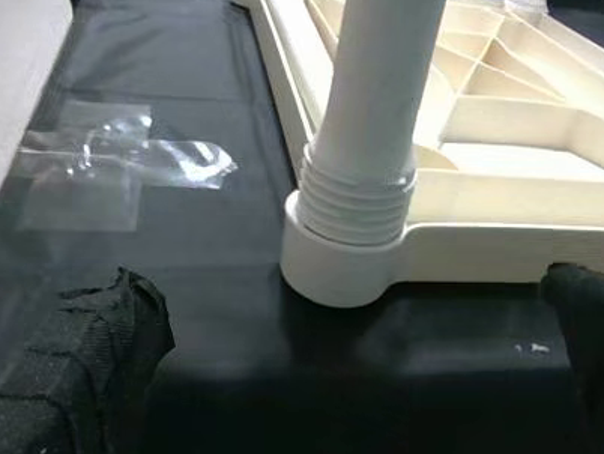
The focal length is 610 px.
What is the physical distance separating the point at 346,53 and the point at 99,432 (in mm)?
179

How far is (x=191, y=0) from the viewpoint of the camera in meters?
0.662

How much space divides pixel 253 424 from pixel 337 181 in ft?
0.329

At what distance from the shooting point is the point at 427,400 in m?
0.249

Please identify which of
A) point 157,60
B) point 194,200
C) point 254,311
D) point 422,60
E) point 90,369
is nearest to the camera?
point 90,369

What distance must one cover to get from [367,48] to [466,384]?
0.142 metres

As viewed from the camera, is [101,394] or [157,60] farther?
[157,60]

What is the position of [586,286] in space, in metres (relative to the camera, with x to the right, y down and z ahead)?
(0.043, 0.009, 0.092)

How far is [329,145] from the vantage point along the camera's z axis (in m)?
0.244

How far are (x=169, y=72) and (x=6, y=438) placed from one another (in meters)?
0.458

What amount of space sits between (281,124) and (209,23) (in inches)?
8.81

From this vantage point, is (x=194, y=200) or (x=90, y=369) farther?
(x=194, y=200)

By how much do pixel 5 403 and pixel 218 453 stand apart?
184mm

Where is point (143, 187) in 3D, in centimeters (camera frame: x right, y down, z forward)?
(-8.8, -2.2, 34.4)

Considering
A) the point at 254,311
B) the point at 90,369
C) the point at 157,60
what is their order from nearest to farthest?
1. the point at 90,369
2. the point at 254,311
3. the point at 157,60

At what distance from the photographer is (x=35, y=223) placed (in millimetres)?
302

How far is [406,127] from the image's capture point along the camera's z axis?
236 millimetres

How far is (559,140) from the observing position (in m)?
0.476

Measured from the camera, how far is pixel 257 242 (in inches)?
12.43

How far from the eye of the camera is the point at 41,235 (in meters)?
0.294

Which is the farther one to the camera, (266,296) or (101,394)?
(266,296)

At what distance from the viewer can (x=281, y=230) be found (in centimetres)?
32.9

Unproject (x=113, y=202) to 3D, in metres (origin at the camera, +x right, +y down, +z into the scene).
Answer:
(-0.100, -0.013, 0.328)
